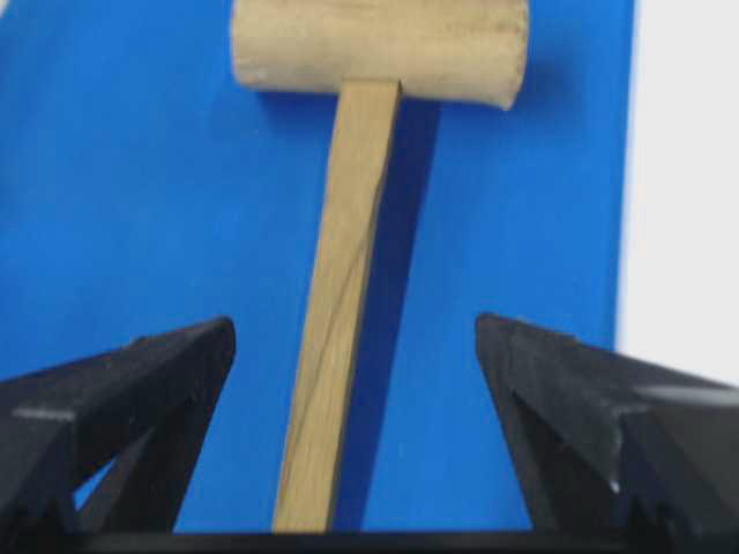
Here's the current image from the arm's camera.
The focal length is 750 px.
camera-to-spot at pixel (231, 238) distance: 293 millimeters.
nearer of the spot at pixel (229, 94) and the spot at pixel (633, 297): The spot at pixel (633, 297).
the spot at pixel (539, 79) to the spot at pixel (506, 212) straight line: 66 millimeters.
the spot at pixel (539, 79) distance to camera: 305 millimeters.
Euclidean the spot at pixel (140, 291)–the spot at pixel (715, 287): 211 millimeters.
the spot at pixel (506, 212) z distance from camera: 278 millimeters.
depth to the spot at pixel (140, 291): 290 millimeters.
